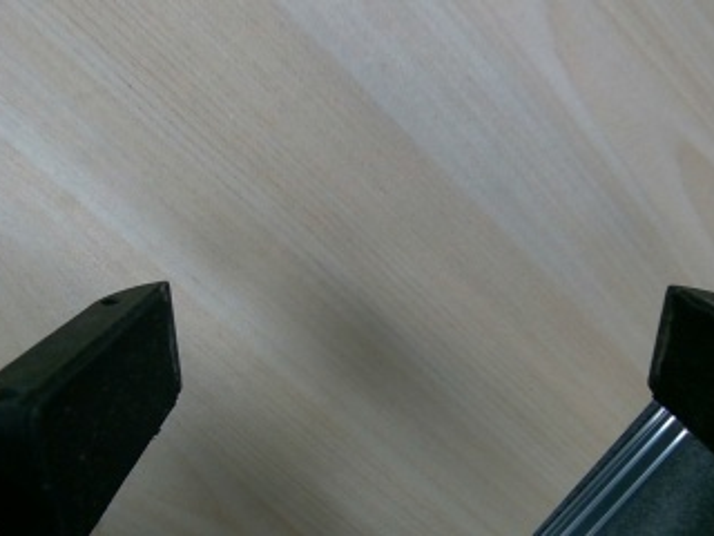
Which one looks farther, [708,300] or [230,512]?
[230,512]

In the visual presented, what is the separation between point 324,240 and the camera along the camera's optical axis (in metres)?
0.151

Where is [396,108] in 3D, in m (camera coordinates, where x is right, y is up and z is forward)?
(0.012, 0.049, 0.149)

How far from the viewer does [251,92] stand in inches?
5.63

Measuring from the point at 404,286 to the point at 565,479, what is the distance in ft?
0.303

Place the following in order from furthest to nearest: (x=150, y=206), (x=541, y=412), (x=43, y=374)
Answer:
(x=541, y=412), (x=150, y=206), (x=43, y=374)

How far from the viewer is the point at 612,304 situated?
0.165m

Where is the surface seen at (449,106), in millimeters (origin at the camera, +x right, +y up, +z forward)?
(29, 50, 150)

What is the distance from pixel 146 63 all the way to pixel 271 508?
14.2 centimetres

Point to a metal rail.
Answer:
(623, 467)

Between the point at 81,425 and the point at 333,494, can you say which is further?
the point at 333,494

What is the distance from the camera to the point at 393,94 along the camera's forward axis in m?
0.148

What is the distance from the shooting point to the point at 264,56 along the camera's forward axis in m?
0.142

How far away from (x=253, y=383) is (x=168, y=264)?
45mm

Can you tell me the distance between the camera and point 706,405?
0.074 meters

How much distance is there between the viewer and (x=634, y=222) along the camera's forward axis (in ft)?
0.533

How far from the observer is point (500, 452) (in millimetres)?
166

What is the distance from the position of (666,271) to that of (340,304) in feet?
0.375
